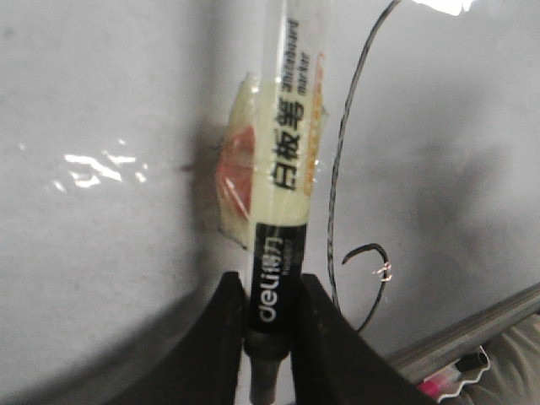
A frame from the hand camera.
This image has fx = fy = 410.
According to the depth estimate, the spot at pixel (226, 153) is 109 mm from the camera.
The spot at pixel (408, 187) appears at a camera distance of 191 mm.
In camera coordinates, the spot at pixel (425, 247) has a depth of 208 mm.
